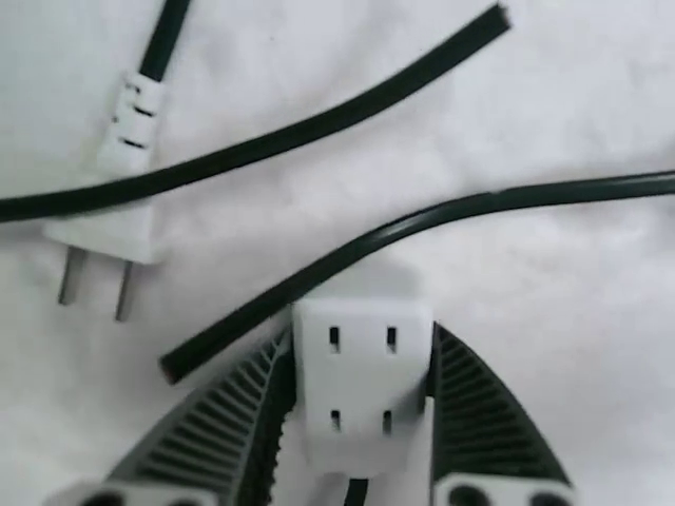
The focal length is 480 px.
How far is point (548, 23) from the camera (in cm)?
10.3
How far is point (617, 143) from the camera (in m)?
0.112
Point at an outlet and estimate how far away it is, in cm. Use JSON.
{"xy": [364, 326], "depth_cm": 10.3}
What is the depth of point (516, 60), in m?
0.106
